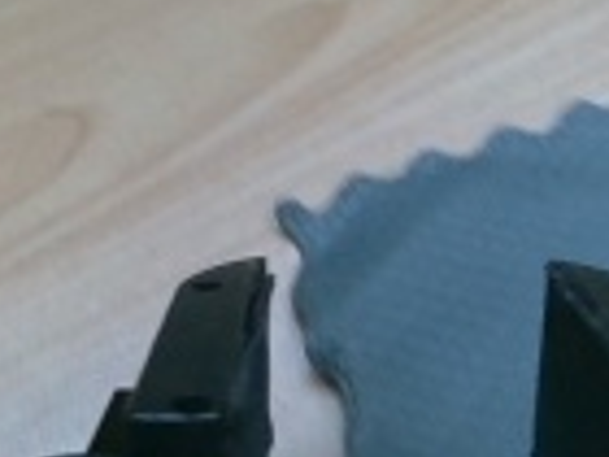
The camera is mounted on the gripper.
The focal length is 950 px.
Prompt: What's the distance from my viewpoint to pixel (432, 80)? Roughly is fine. Answer in a sentence.
Response: The distance from the camera to pixel (432, 80) is 17 centimetres.

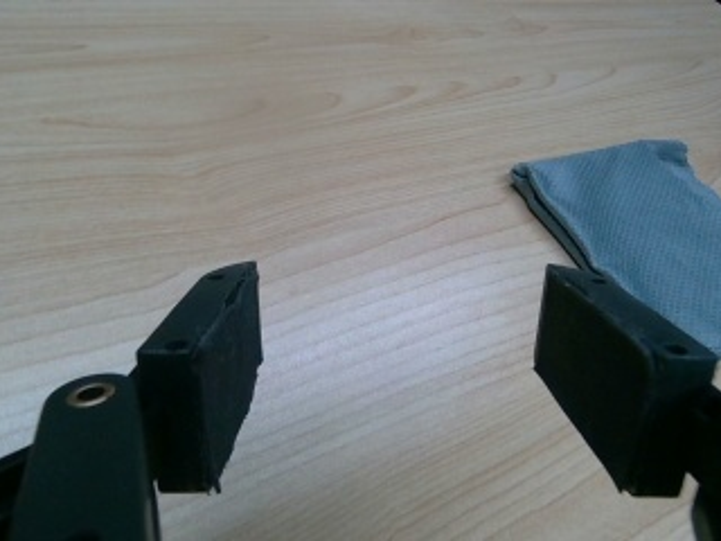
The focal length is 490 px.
Prompt: What's the distance from my viewpoint to pixel (399, 418)? Roughly is fine. Answer in a sentence.
Response: The distance from the camera to pixel (399, 418) is 16 centimetres.

